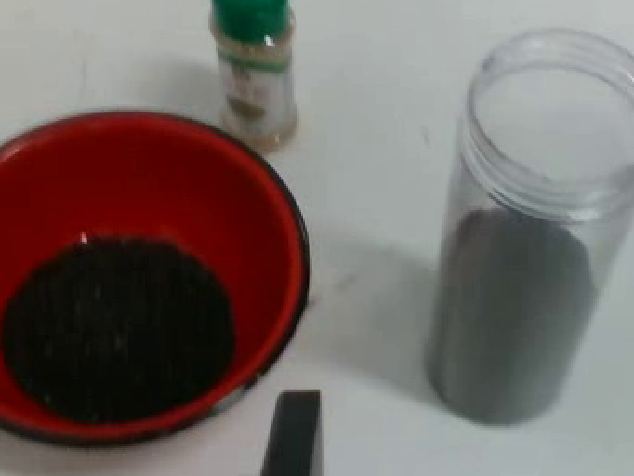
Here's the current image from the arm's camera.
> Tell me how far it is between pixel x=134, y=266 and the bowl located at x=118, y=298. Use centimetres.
Estimated: 1.8 centimetres.
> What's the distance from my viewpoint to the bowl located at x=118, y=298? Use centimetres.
Approximately 50.8 centimetres.
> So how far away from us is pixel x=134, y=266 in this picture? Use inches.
Roughly 20.4 inches.
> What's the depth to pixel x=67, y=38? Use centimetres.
Somewhere near 60.1 centimetres.
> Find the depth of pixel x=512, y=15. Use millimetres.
Maybe 617 millimetres.
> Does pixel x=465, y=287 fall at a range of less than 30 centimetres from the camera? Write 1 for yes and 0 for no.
0
